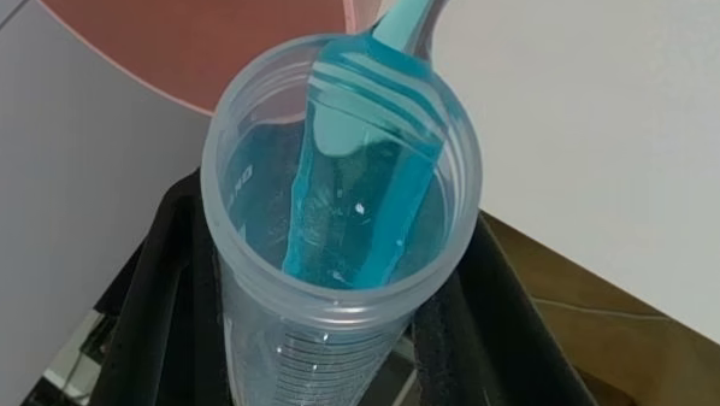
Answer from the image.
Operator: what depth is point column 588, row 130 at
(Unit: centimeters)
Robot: 30.0 centimeters
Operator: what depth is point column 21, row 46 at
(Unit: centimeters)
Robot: 42.0 centimeters
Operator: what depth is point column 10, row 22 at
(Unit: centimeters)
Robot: 40.1 centimeters
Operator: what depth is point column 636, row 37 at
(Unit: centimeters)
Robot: 25.3 centimeters
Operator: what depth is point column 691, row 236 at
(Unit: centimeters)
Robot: 31.7 centimeters
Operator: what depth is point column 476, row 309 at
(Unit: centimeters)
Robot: 10.0 centimeters
